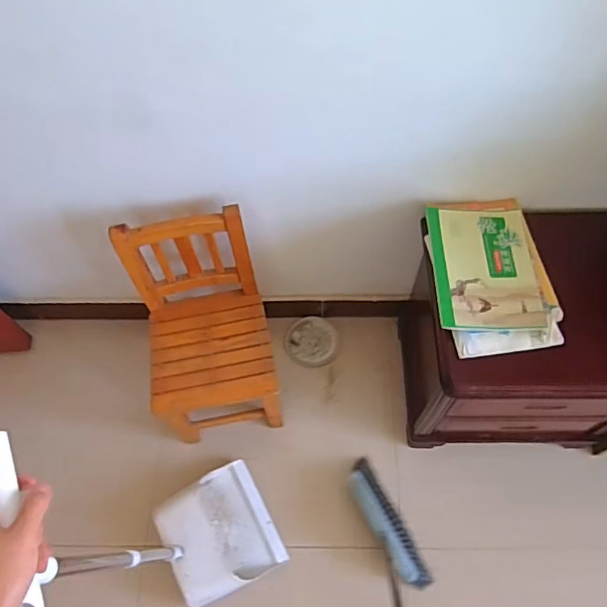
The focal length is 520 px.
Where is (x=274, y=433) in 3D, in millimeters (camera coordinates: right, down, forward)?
(-76, 337, 1358)

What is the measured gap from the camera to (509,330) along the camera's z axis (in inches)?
36.08

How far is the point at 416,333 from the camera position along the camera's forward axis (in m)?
1.299

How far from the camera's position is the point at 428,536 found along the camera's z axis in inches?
64.44

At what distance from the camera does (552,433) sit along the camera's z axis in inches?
48.34

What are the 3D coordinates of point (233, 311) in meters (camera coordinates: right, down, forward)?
(-0.162, 0.017, 1.202)

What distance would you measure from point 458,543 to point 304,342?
795 millimetres

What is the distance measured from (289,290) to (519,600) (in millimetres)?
1080

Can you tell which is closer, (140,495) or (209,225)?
(209,225)

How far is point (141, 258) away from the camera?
3.600 feet

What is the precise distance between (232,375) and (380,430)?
0.448 meters

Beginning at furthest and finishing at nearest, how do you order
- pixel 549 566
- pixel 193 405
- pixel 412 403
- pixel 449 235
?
pixel 549 566 → pixel 412 403 → pixel 193 405 → pixel 449 235

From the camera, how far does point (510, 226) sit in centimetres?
101.6

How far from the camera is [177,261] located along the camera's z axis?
1.124 metres

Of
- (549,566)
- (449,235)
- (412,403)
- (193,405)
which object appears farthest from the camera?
(549,566)

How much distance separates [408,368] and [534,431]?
0.322 meters

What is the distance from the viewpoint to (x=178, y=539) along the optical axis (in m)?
1.151

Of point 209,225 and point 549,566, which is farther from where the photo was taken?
point 549,566

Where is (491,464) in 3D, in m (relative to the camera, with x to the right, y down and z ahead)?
(0.552, 0.473, 1.540)

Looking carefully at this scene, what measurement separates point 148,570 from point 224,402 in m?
0.462

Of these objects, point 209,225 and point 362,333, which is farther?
point 362,333

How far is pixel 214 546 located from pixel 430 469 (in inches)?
30.36
